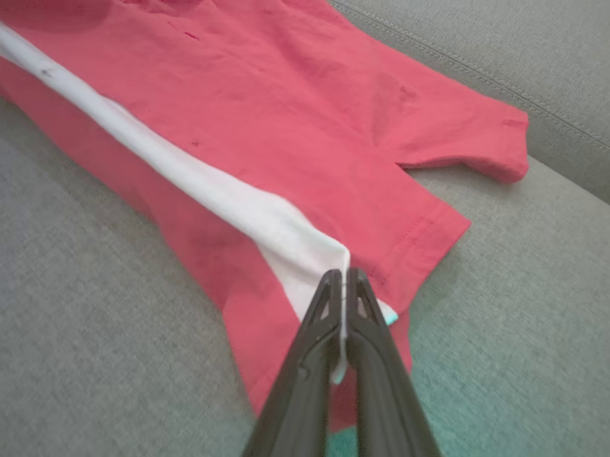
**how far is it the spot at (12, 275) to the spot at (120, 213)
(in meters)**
0.050m.

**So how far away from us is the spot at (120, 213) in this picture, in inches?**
6.3in.

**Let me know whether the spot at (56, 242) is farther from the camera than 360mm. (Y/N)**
N.

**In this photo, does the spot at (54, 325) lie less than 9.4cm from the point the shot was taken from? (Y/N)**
N.

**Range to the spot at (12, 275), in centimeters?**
14.5cm.

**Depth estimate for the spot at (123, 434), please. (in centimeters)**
11.2cm.

